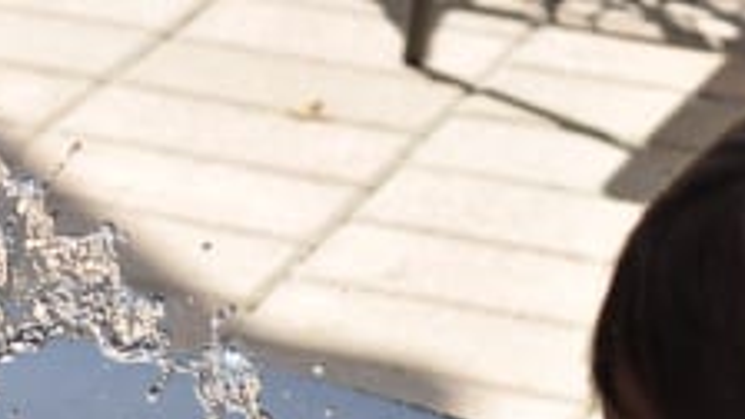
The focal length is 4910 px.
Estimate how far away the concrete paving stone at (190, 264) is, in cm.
717.7
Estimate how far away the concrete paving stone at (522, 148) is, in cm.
800.4
